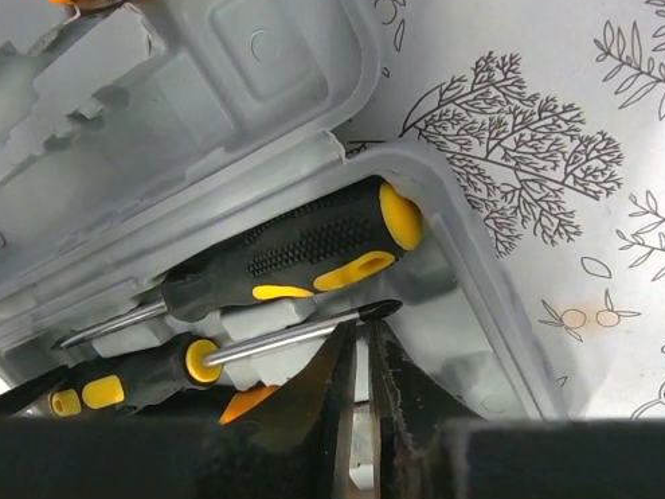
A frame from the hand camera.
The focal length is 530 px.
How far from the camera would you say the point at (20, 310) is? I need it in centimeters. Answer in JSON.
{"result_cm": 19.1}

Any idea how far the point at (20, 310) is from the point at (325, 7)? I need it in centimeters. Answer in JSON.
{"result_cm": 15.1}

Please tell me the depth of the point at (254, 183) as seen from the camera. I need it in centimeters. Answer in JSON.
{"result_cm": 13.2}

how far away is the point at (35, 101) from the point at (513, 213)
I need it in centimeters. Answer in JSON.
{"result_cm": 14.2}

Measure the straight-line distance from the point at (606, 385) to the point at (462, 226). I need it in centimeters. Answer in JSON.
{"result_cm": 7.7}

Say the depth of the point at (606, 385). I need it in centimeters. Answer in JSON.
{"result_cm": 15.2}

